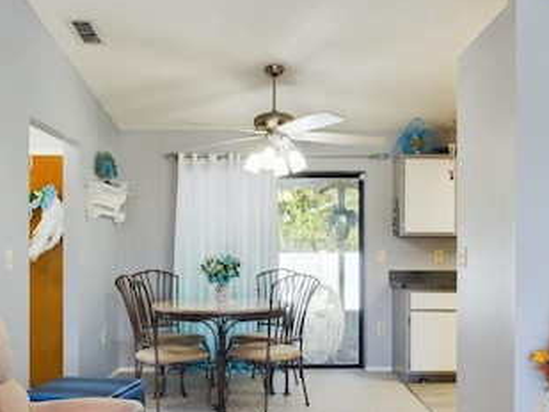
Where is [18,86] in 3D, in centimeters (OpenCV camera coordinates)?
(-153, -71, 380)

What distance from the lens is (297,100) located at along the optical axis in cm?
545

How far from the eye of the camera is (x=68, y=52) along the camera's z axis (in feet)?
15.1

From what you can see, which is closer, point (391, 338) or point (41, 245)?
point (41, 245)

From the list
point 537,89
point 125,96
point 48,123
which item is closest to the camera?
point 537,89

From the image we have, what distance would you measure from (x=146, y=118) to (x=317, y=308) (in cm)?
244

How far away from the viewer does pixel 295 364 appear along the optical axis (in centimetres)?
513

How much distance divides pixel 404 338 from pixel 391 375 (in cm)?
43

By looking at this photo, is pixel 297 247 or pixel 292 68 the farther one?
pixel 297 247

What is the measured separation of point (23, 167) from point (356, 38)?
2.33m

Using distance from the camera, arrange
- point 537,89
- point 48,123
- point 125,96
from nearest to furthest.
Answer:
point 537,89, point 48,123, point 125,96

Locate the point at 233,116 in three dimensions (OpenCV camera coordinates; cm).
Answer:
(-37, -82, 581)

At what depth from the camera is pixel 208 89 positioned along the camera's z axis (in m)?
5.22

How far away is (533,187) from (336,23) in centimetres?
177

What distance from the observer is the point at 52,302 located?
16.2 ft

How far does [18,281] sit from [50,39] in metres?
1.64

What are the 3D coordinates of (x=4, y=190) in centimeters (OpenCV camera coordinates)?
(-155, -8, 363)

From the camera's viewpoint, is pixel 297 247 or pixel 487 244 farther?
pixel 297 247

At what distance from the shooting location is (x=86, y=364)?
500 cm

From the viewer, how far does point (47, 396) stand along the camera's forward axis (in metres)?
3.13

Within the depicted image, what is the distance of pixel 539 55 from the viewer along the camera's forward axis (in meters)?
3.06

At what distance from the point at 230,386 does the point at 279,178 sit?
80.6 inches

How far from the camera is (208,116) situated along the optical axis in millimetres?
5833
